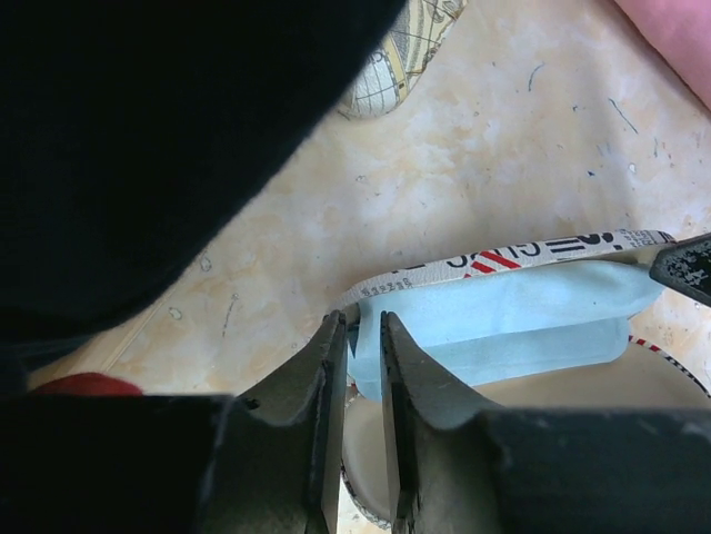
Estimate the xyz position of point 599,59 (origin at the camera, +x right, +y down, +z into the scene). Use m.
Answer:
(0.128, -0.112, 0.231)

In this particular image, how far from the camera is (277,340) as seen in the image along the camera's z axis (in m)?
0.191

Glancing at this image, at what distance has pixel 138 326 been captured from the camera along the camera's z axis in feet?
0.590

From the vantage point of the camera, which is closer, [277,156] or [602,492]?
[602,492]

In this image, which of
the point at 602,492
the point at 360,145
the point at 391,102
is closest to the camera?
the point at 602,492

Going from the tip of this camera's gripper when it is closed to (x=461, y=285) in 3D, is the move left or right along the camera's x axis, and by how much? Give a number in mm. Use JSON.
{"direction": "right", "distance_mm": 38}

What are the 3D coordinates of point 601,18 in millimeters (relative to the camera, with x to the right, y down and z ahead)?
(130, -135, 232)

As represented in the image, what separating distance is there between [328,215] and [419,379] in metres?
0.122

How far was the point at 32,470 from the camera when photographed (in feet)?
0.102

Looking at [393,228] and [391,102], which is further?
[393,228]

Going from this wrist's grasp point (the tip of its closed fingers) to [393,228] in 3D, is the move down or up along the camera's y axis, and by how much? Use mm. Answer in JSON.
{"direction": "up", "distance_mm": 37}

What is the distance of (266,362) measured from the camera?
0.189 metres

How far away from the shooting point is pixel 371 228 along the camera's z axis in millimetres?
202

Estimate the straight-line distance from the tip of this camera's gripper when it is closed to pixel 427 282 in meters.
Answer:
0.026

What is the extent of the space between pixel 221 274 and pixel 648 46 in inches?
10.11

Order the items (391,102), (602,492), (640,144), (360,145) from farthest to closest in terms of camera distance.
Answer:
(640,144), (360,145), (391,102), (602,492)

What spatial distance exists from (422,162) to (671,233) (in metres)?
0.145

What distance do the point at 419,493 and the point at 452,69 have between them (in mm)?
204

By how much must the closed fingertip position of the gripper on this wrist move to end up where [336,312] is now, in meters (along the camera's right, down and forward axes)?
(-0.010, -0.004, 0.000)

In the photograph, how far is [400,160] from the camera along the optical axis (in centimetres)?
20.6

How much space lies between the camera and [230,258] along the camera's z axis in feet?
0.620

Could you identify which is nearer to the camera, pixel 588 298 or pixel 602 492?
pixel 602 492

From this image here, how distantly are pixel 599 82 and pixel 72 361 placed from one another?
0.933 feet

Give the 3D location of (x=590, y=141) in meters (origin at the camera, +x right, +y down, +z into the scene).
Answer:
(0.121, -0.066, 0.227)

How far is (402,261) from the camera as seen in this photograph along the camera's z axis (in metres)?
0.203

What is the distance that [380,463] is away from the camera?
0.542 feet

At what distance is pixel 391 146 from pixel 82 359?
6.35 inches
